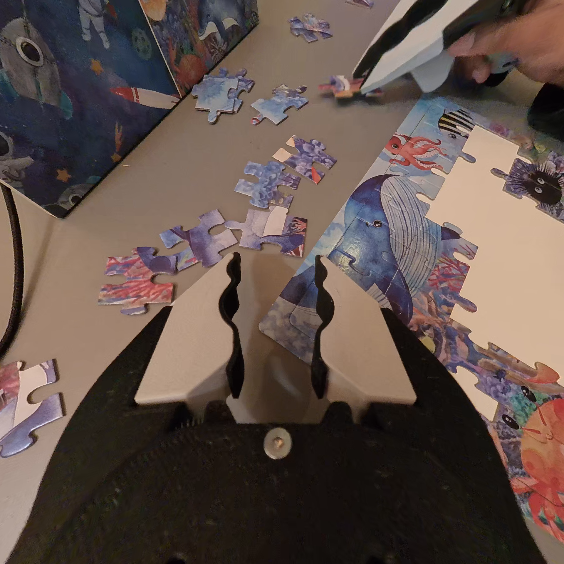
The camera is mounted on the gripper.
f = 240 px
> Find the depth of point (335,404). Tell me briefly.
Maybe 6.1 cm.
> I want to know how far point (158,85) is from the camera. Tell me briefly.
19.7 cm.
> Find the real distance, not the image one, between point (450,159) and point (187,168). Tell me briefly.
~23.6 cm
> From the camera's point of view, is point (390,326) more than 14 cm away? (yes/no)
no
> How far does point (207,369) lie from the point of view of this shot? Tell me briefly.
Depth: 6.9 cm.
